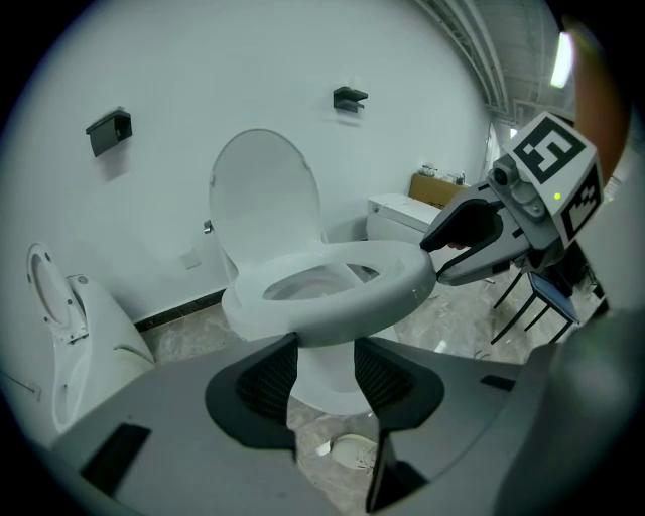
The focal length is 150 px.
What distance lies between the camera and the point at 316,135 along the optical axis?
668 mm

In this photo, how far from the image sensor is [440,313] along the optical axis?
2.481 ft

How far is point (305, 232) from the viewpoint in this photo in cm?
53.4

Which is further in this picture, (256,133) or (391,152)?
(391,152)

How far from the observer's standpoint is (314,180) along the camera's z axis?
1.601 ft

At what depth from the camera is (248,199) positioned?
0.408 metres

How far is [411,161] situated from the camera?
1097 mm

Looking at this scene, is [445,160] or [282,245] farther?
[445,160]

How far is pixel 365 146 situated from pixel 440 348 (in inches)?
49.02

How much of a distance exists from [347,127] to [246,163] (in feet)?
2.272

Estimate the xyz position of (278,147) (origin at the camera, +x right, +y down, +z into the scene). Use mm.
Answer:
(-141, -343, 396)

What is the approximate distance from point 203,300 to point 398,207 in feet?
4.209

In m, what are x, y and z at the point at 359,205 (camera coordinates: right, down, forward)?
(0.250, -0.393, 1.050)

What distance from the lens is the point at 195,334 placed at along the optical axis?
653 mm

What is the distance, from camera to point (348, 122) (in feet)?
2.291

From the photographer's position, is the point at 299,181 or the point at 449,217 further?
the point at 299,181

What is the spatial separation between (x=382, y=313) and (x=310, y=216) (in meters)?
0.475

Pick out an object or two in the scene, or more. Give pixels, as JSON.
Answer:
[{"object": "bowl", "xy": [325, 368]}]
